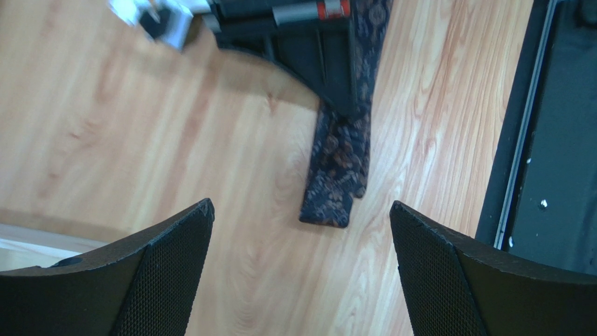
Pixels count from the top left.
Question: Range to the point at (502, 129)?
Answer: 26.7 cm.

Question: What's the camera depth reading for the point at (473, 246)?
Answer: I'd estimate 9.4 cm.

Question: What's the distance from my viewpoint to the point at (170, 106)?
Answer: It's about 27.9 cm away.

